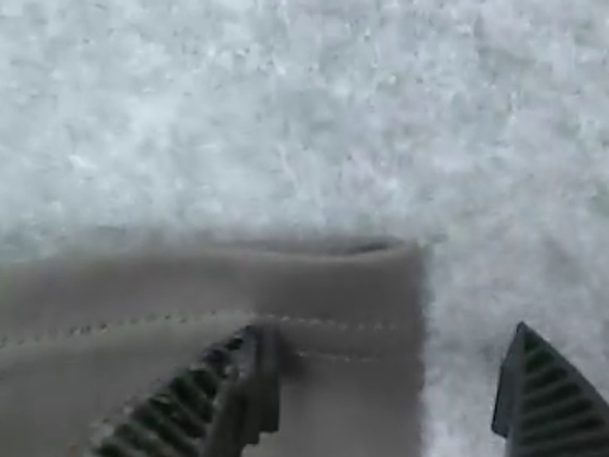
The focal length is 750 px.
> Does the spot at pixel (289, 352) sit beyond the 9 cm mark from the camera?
yes
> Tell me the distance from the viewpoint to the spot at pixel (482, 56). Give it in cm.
11.0 cm
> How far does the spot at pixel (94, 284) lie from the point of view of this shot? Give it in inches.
4.9 in
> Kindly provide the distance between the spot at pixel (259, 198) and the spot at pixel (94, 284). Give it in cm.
3.1 cm
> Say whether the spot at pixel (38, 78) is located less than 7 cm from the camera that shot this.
no
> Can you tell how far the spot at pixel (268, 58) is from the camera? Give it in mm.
113 mm
